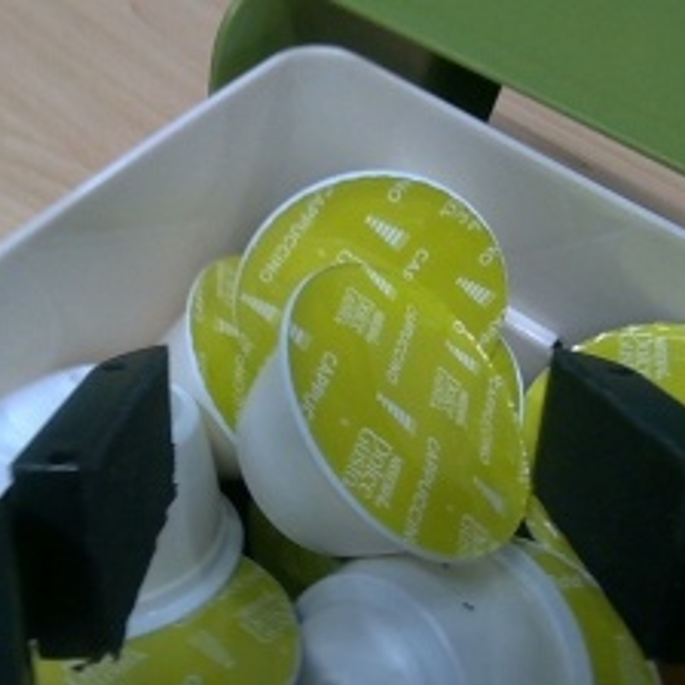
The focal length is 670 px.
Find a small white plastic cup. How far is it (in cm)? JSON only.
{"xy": [444, 649], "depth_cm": 9.7}
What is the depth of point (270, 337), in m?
0.124
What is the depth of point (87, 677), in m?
0.099
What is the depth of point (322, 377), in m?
0.098
